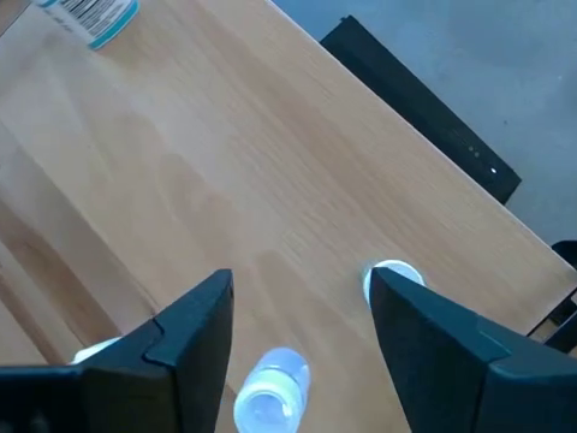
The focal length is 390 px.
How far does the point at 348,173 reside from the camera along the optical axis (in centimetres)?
24.6

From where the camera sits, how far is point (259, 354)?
24.3cm

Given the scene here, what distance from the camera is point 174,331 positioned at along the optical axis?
0.067m

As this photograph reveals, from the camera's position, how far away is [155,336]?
0.212ft

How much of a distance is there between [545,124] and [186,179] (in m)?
1.258

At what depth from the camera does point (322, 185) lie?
0.812ft

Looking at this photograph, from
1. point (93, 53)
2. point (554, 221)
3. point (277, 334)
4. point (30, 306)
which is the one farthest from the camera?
point (554, 221)

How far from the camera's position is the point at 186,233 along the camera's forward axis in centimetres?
25.5

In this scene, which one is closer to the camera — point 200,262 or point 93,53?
point 200,262

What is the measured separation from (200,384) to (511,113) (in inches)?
53.34

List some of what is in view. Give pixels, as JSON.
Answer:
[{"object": "clear-capped bottle", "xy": [273, 391]}]

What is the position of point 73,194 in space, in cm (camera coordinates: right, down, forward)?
(-15.2, -1.6, 26.7)

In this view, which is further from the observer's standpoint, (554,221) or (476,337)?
(554,221)

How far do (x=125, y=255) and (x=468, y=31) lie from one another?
1319 mm

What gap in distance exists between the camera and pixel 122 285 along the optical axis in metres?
0.410

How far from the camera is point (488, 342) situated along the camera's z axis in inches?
2.59

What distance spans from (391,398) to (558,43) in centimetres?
136.7

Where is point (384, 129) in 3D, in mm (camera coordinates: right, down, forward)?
(59, -54, 245)
